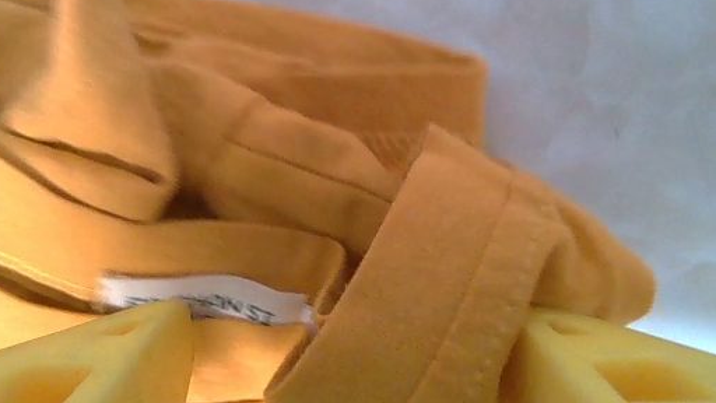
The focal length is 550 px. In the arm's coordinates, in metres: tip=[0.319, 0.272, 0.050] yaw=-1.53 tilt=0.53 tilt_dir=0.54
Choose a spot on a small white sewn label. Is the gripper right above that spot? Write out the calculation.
Small white sewn label: at (209, 298)
Where the gripper would land: (343, 327)
Error right in the picture ≈ -0.024 m
Error up in the picture ≈ 0.003 m
Picture right, in the arm's axes = (cos(yaw), sin(yaw)) = (cos(-1.53), sin(-1.53)) = (0.041, -0.999)
Picture up, in the arm's axes = (-sin(yaw), cos(yaw)) = (0.999, 0.041)
Move = error right * picture right + error up * picture up = -0.024 * (0.041, -0.999) + 0.003 * (0.999, 0.041) = (0.002, 0.024) m
Target = tip + move = (0.319, 0.272) + (0.002, 0.024) = (0.321, 0.296) m
Length of the move = sqrt(0.002^2 + 0.024^2) = 0.024 m
Lined up (within 0.02 m)? 0.024 >= 0.02, so no
